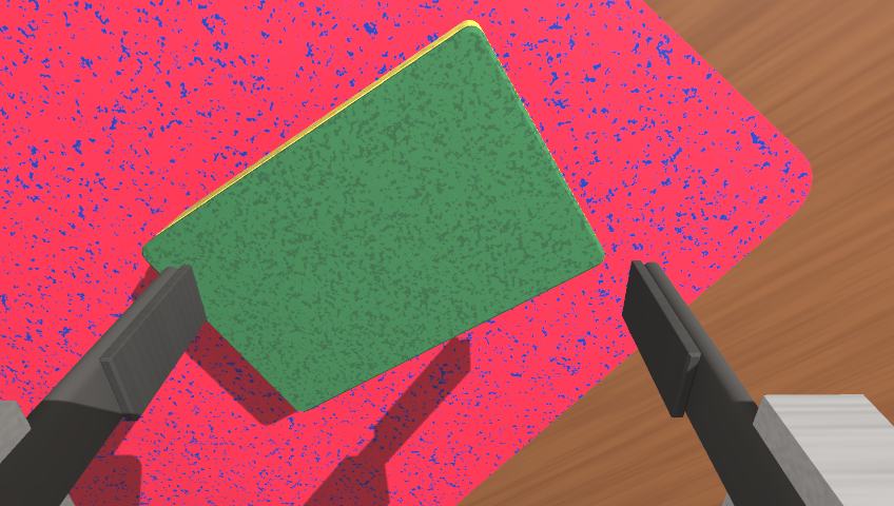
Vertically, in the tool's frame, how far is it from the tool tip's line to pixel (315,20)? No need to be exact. 6cm up
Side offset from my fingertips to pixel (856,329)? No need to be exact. 16cm right
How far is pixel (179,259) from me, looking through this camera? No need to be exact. Roughly 15cm
